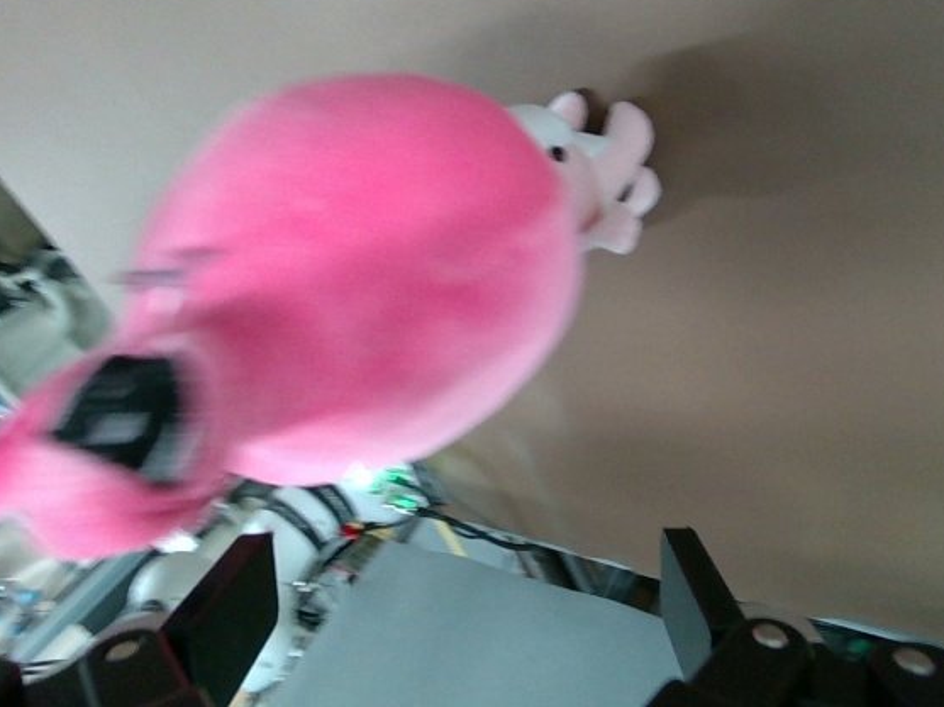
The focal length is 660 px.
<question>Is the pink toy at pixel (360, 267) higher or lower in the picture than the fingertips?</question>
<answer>higher</answer>
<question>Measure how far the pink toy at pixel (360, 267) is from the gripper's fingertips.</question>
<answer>approx 4.5 inches</answer>
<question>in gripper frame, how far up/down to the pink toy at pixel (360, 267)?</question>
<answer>up by 2.5 inches</answer>
